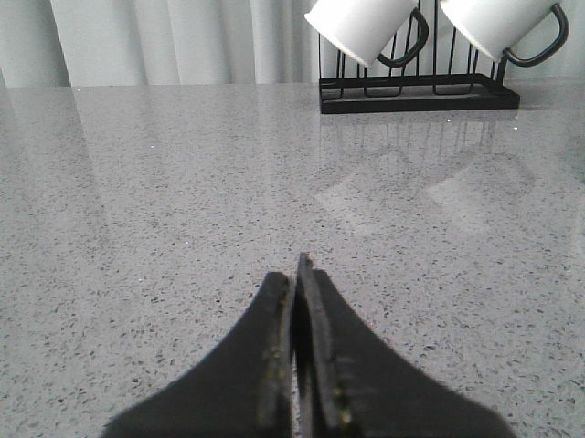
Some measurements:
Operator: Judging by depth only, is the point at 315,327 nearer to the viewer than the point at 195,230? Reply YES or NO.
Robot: YES
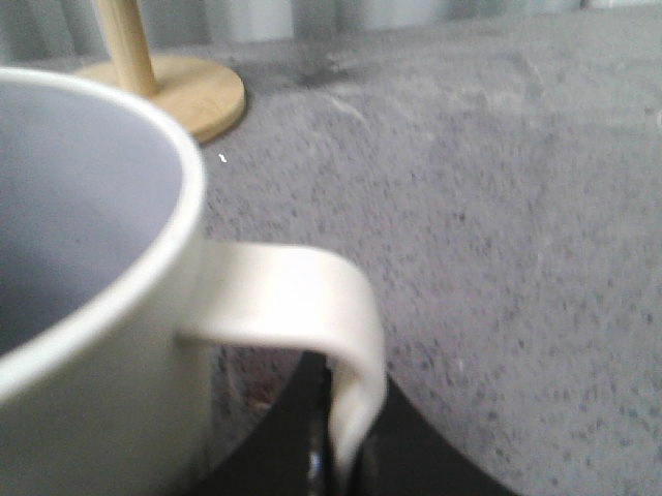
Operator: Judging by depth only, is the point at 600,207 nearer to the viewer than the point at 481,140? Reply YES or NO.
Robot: YES
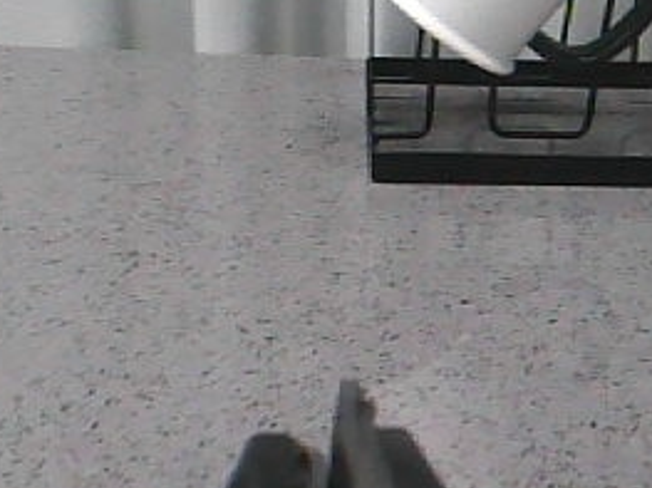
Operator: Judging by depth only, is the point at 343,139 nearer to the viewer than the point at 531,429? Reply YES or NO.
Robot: NO
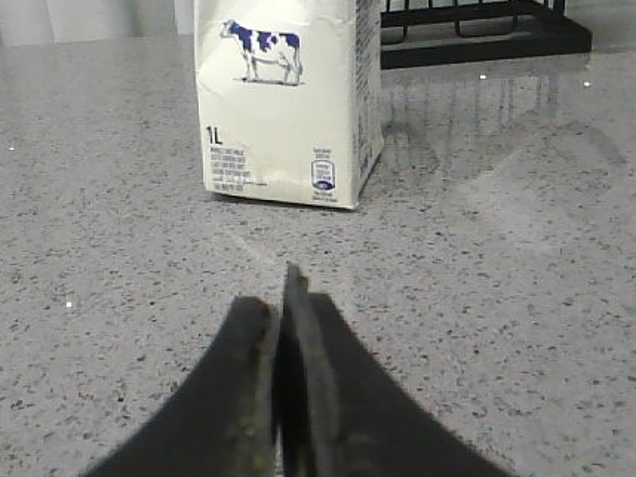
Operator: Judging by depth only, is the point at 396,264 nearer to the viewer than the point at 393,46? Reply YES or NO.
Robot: YES
